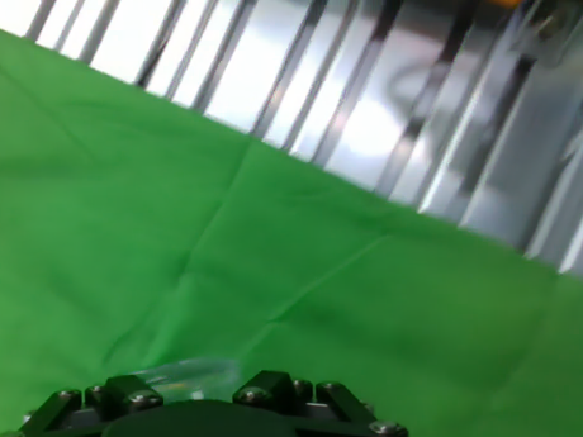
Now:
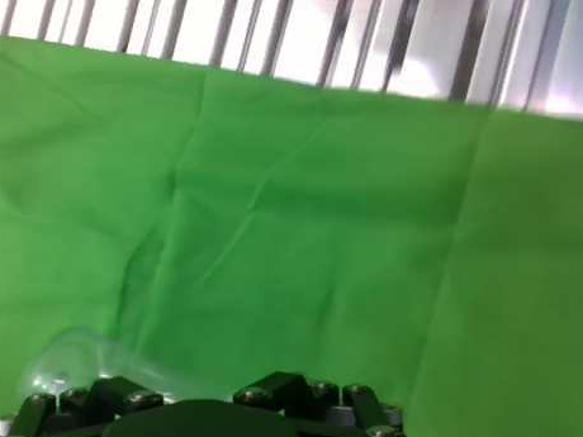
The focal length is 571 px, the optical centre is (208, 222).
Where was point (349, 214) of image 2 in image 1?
[391, 352]
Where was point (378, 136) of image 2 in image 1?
[438, 271]
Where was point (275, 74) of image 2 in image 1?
[327, 165]
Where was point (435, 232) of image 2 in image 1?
[484, 394]
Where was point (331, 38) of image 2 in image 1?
[398, 141]
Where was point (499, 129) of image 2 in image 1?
[569, 301]
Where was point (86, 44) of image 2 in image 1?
[94, 65]
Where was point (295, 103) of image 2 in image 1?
[349, 209]
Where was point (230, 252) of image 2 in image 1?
[242, 364]
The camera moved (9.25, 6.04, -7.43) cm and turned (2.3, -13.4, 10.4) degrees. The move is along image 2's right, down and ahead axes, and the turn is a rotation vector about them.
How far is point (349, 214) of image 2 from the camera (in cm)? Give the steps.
Same point in image 1: (391, 352)
Lens distortion: small
Corrected for the turn = (391, 352) rotated by (-2.3, 13.4, -10.4) degrees = (582, 340)
Shift in x = 582 - 349 = 233 px
Pixels from centre = 582 - 208 = 374 px
Depth = (focal length * move right - pixels from centre * move ahead) / shift = (571 * 9.25 - 374 * (-7.43)) / 233 = (5281.75 - (-2778.82)) / 233 = 8060.57 / 233 = 34.6 cm
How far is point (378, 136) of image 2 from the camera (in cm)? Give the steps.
Same point in image 1: (438, 271)
Lens distortion: small
Corrected for the turn = (438, 271) rotated by (-2.3, 13.4, -10.4) degrees = (622, 241)
Shift in x = 622 - 378 = 244 px
Pixels from centre = 622 - 208 = 414 px
Depth = (focal length * move right - pixels from centre * move ahead) / shift = (571 * 9.25 - 414 * (-7.43)) / 244 = (5281.75 - (-3076.02)) / 244 = 8357.77 / 244 = 34.3 cm
